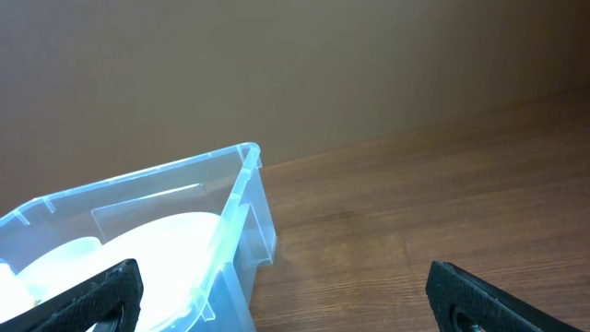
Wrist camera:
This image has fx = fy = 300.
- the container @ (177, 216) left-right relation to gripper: left
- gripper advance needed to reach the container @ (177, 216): 26.6 centimeters
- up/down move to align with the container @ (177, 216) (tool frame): 16.0 centimeters down
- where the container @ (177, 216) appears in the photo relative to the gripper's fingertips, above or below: above
